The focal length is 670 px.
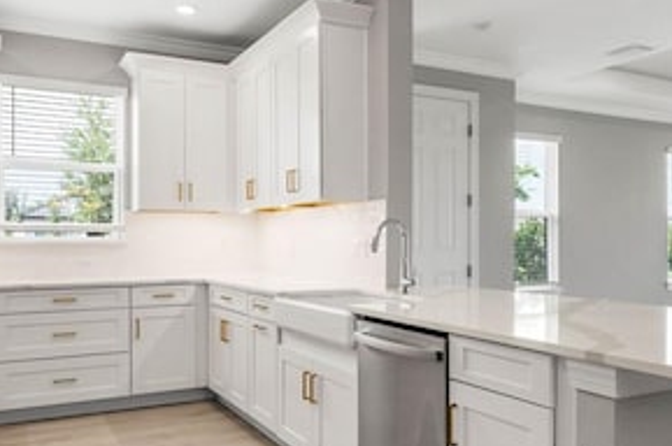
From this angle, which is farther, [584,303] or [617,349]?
[584,303]

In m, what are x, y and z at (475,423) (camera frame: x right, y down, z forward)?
(0.46, 0.66, 2.15)

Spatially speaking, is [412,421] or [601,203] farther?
[601,203]

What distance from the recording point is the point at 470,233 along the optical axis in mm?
5978

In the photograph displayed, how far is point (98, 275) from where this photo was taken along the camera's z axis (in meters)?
5.16

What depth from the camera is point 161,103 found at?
5.03 m

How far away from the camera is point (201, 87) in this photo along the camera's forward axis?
5153 millimetres

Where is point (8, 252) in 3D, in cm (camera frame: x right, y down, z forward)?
(-231, 22, 491)

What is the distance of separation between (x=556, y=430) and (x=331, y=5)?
2.77 meters

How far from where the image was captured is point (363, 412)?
2.81 m

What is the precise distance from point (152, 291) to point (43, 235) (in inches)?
37.3

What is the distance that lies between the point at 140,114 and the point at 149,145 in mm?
222

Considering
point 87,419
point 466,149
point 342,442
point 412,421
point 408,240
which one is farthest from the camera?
point 466,149

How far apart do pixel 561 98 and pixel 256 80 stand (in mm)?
3816

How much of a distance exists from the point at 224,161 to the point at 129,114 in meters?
0.79

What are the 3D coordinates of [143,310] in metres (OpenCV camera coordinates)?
(-1.33, 0.61, 4.73)

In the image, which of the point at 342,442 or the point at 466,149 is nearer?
the point at 342,442

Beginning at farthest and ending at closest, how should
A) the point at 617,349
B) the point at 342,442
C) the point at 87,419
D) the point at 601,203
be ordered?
the point at 601,203 > the point at 87,419 > the point at 342,442 > the point at 617,349

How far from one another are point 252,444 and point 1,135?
2821 mm

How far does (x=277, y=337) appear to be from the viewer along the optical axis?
3698mm

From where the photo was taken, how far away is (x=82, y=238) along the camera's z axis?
16.7 feet

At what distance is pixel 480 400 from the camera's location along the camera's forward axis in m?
2.13

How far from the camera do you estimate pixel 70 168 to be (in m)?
5.07
